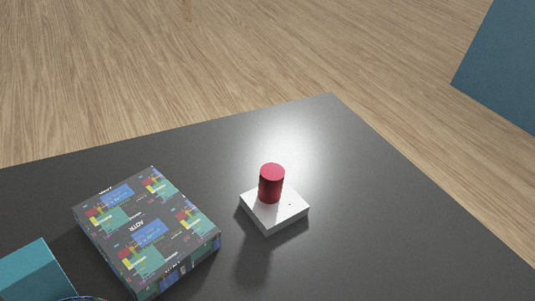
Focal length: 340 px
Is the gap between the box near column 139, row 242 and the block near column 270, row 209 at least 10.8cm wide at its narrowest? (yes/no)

No.

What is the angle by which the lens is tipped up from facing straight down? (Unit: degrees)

48°.

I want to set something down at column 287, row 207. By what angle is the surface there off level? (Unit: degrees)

1°.

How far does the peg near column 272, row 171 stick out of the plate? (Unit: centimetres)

6.6cm.

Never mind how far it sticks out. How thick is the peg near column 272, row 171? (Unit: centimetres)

4.6cm.

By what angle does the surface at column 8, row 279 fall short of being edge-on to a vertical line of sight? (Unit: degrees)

89°.

